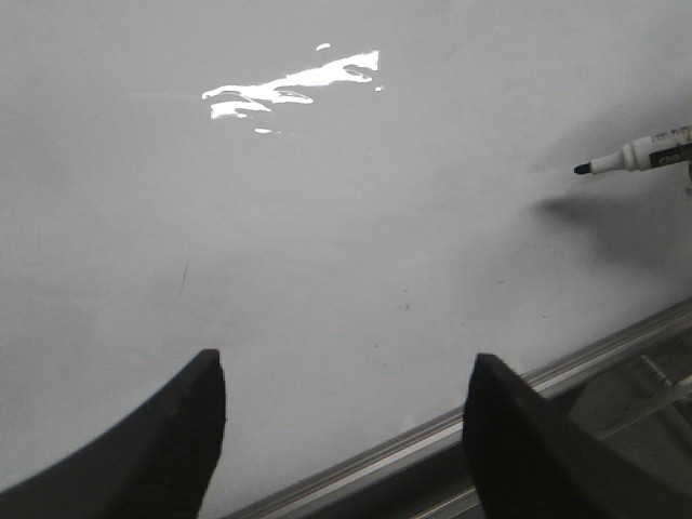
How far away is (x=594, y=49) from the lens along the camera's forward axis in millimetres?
270

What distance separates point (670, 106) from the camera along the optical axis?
290 millimetres

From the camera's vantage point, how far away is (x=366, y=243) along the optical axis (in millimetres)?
260

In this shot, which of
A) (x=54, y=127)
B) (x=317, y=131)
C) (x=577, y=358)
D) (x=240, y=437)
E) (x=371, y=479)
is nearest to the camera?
(x=54, y=127)

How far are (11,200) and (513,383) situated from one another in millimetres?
204

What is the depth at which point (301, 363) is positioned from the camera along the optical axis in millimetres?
265

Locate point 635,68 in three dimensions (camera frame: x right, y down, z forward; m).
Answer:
(0.149, -0.088, 0.278)

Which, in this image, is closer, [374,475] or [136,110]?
[136,110]

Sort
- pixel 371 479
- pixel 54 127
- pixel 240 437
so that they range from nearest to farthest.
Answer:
1. pixel 54 127
2. pixel 240 437
3. pixel 371 479

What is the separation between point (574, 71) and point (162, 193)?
0.681ft

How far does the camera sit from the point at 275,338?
0.257 m

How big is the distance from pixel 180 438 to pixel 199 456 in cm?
1.3

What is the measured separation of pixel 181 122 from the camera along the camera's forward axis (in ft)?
0.733

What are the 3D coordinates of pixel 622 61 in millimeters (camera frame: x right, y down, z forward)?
(141, -90, 275)

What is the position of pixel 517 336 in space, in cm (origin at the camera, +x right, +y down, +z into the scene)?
(9.6, 5.6, 30.2)

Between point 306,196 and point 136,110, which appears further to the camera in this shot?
point 306,196

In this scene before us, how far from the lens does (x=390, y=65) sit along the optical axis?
0.244m

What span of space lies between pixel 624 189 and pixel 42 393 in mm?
306

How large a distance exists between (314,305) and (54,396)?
0.119m

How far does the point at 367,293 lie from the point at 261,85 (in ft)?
0.363

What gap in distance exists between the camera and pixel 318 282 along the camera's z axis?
25.7 centimetres

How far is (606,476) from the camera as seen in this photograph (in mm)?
72
